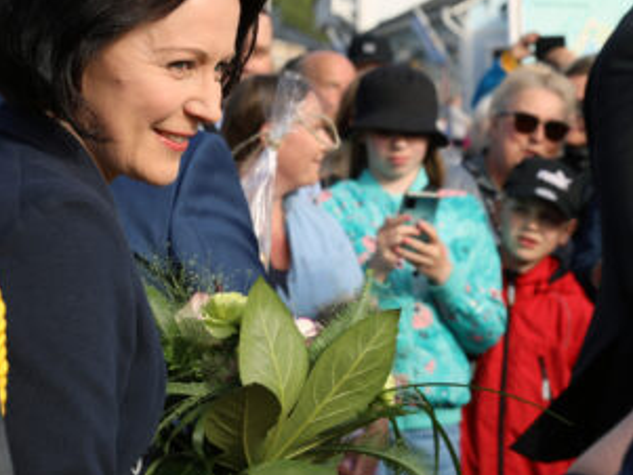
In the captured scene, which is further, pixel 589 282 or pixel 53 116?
pixel 589 282

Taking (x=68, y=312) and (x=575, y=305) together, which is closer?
(x=68, y=312)

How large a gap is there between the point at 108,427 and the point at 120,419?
161mm

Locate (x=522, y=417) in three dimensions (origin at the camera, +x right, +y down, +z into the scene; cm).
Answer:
(77, 67, 595)

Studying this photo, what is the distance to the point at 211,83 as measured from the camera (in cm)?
280

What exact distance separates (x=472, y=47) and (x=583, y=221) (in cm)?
3333

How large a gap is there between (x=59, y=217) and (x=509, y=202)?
423cm

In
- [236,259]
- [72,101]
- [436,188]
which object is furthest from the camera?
[436,188]

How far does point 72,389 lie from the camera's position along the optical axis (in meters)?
2.22

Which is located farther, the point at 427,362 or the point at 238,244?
the point at 427,362

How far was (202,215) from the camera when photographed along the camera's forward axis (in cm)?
395

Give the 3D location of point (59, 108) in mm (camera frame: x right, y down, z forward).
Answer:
(-429, -216, 2634)

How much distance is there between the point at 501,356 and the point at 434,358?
54 centimetres

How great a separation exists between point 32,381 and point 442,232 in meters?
3.56

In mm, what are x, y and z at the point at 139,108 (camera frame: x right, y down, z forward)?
(-303, -222, 2706)

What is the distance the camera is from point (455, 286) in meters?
5.57

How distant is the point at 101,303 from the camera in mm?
2300

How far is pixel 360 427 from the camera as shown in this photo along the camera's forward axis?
2955 millimetres

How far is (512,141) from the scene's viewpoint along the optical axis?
25.1ft

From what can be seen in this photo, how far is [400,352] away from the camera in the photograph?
558cm

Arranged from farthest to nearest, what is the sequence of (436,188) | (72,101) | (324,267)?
(436,188)
(324,267)
(72,101)

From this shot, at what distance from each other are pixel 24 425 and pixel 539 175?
4360 mm

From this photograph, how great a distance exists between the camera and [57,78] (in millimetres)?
2619
